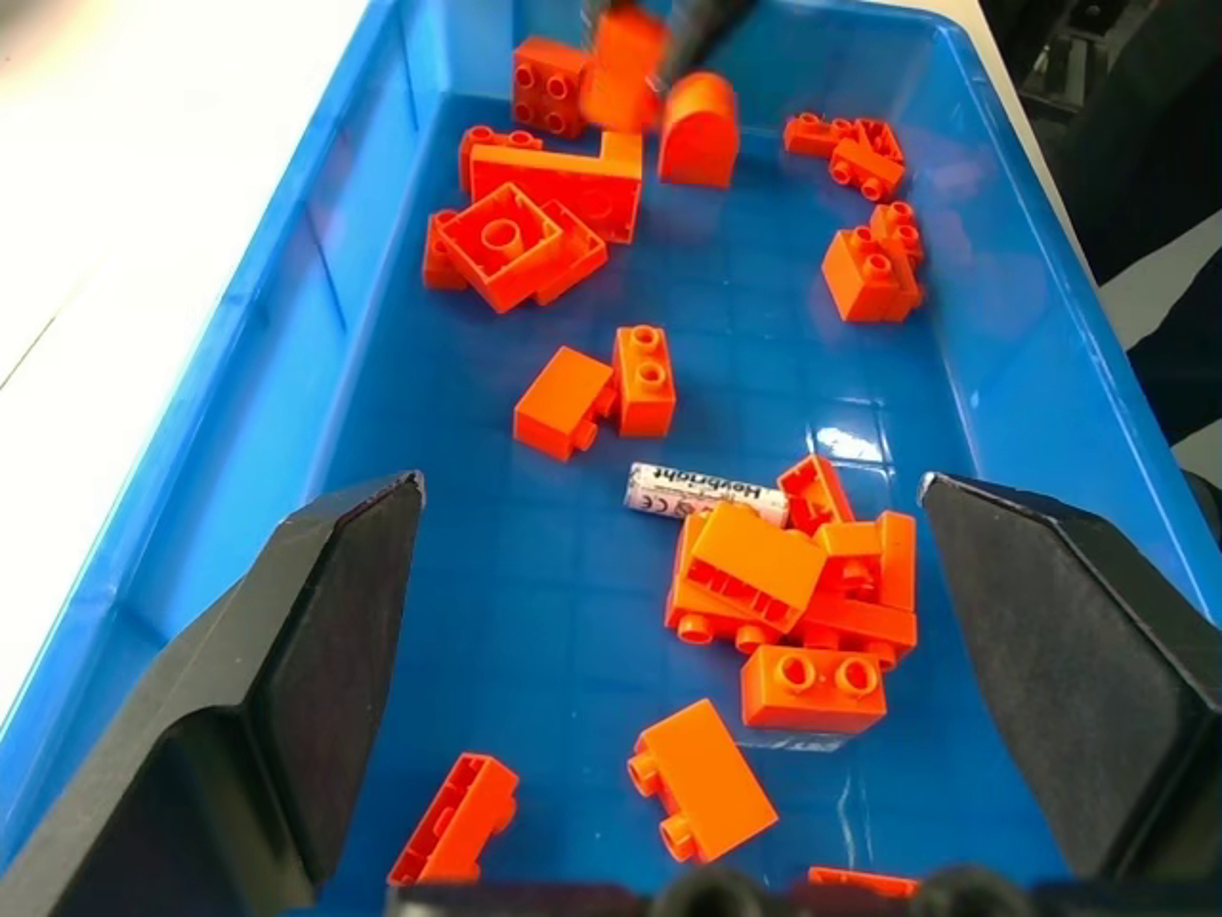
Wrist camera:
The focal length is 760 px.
**Question:** Nearer to camera: the blue bin located at <337, 373>, or the orange brick located at <690, 763>?
**Answer:** The orange brick.

**Question:** Does a 10 mm opening suffice to grasp the orange brick located at <690, 763> across its width? True or false?
**Answer:** False.

**Question:** How far is the orange brick located at <690, 763> located from the blue bin located at <337, 373>?
**Answer:** 147 mm.

**Question:** Estimate the physical length of the orange brick located at <690, 763> from the picture.
**Answer:** 29 mm.

